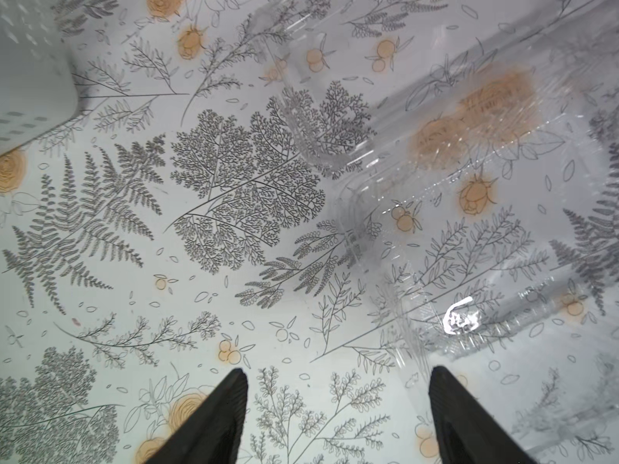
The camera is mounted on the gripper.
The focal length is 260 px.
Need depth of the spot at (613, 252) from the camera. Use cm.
Somewhere near 13.4 cm.
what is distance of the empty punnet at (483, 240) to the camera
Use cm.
The empty punnet at (483, 240) sits about 15.0 cm away.
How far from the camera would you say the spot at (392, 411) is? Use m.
It's 0.159 m away.
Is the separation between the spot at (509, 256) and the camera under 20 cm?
yes
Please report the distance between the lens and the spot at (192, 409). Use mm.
I'd estimate 76 mm.
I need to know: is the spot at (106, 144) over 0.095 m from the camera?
yes
